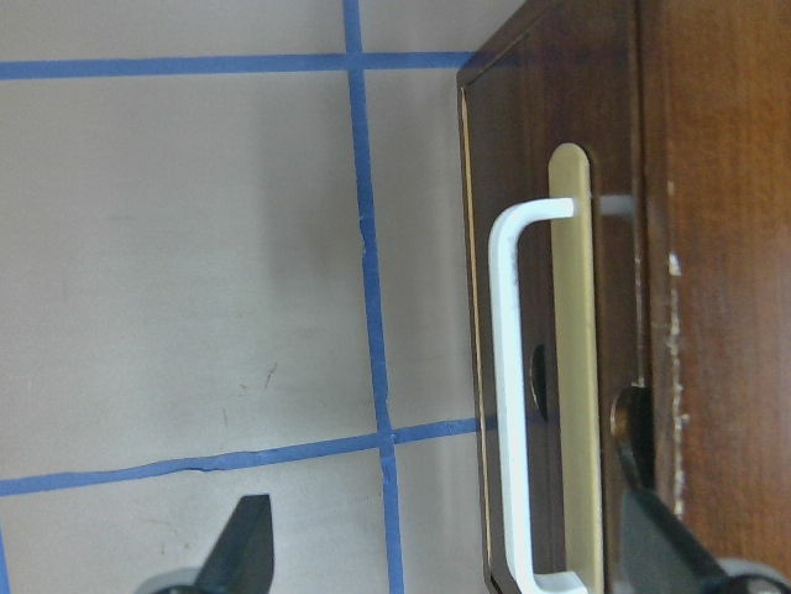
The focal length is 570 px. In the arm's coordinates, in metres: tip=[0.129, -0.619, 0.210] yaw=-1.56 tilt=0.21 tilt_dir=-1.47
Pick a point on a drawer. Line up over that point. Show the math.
Drawer: at (561, 308)
Going straight down, the gripper lands at: (348, 359)
Gap right in the image ≈ 0.075 m
Gap up in the image ≈ 0.045 m
Image right, in the arm's axes = (cos(yaw), sin(yaw)) = (cos(-1.56), sin(-1.56)) = (0.011, -1.000)
Image up, in the arm's axes = (-sin(yaw), cos(yaw)) = (1.000, 0.011)
Move = gap right × image right + gap up × image up = 0.075 × (0.011, -1.000) + 0.045 × (1.000, 0.011) = (0.046, -0.075) m
Target = tip + move = (0.129, -0.619) + (0.046, -0.075) = (0.175, -0.694) m
Length of the move = √(0.046² + (-0.075)²) = 0.088 m
Lined up to begin with (within 0.02 m)? 0.088 ≥ 0.02, so no
